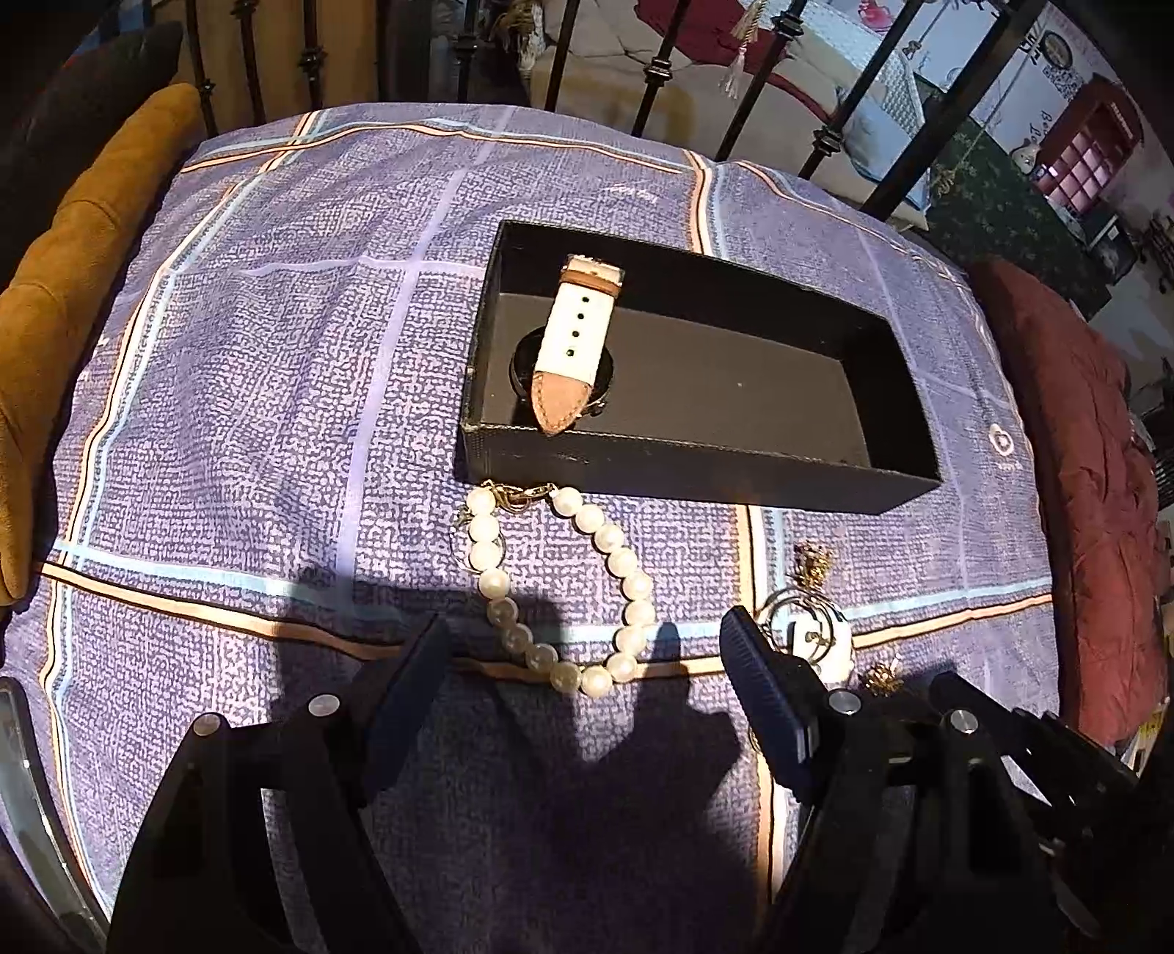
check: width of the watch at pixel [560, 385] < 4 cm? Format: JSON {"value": true}
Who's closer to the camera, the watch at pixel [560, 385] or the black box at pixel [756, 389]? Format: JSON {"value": "watch"}
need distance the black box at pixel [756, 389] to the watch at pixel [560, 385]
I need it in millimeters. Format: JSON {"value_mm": 121}
